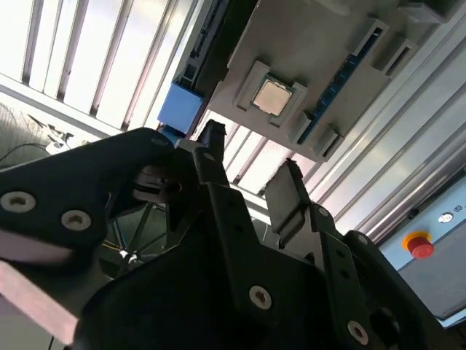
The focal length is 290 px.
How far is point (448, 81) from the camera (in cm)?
31.9
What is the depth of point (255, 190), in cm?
40.3
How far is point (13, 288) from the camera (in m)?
0.062
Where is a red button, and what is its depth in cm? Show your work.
Position in the image: (419, 247)
Edge pixels: (421, 237), (421, 258)
Apparent size = 258 - 237 = 21 px
True size ≈ 2.9 cm
Distance from the camera = focal length * true size / apparent size = 290 * 2.9 / 21 = 40.0 cm
